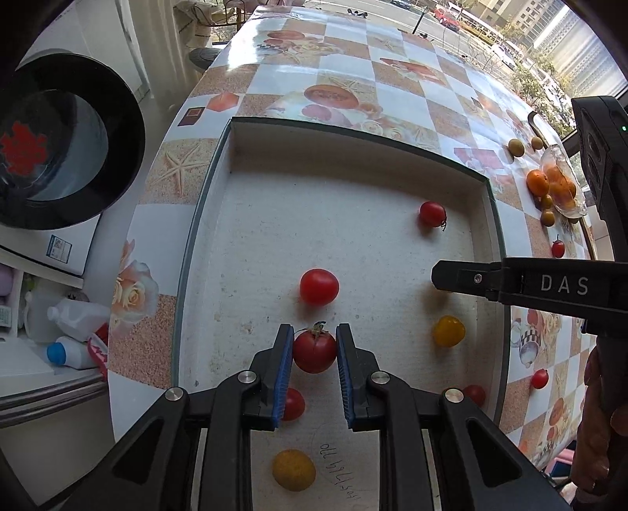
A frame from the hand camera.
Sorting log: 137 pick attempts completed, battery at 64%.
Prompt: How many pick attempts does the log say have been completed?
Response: 137 pick attempts

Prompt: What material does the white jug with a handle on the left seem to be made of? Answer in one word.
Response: Plastic

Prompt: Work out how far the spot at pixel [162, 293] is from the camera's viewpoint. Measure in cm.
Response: 13.5 cm.

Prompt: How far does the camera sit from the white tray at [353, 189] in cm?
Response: 16.7 cm.

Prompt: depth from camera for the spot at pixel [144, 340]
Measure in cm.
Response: 12.6 cm.

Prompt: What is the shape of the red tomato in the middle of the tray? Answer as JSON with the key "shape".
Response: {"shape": "round"}

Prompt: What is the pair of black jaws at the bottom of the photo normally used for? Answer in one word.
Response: Gripping

